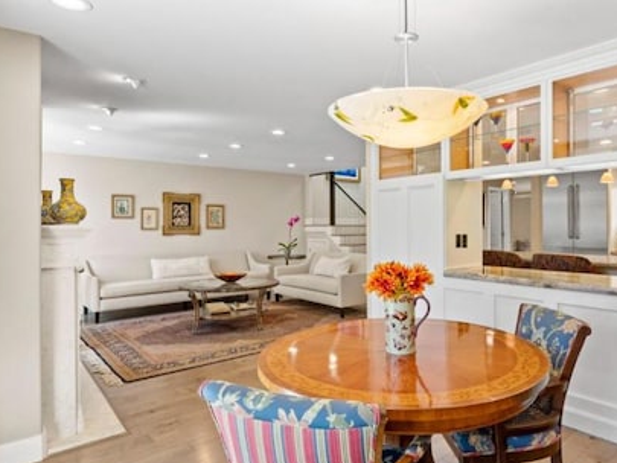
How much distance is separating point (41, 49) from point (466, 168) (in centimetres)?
295

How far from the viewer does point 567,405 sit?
9.06 ft

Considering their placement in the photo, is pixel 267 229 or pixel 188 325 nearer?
pixel 188 325

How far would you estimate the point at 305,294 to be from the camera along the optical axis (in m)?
6.85

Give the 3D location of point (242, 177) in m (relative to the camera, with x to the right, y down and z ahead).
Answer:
(-1.21, -1.04, 8.75)

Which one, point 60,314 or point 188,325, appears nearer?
point 60,314

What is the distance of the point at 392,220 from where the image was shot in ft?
12.8

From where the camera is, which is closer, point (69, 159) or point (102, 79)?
point (102, 79)

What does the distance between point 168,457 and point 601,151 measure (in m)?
3.16

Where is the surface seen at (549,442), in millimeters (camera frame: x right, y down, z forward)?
(1015, 888, 1783)

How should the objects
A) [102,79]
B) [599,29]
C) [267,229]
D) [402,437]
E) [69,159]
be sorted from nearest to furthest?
[402,437] → [599,29] → [102,79] → [69,159] → [267,229]

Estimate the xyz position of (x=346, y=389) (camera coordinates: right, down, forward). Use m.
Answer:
(0.13, 0.52, 1.47)

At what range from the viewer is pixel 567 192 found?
5.79m

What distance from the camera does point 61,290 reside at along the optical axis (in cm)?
293

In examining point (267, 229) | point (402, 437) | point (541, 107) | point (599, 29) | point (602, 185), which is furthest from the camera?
point (267, 229)

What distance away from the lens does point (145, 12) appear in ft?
7.78

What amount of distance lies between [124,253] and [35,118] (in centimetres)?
524

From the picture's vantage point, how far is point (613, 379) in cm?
253

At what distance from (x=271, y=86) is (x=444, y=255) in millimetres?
1895

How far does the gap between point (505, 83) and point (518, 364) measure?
7.39 feet

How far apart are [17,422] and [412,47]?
3.11m

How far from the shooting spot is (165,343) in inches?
198

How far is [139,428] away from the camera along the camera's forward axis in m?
3.05
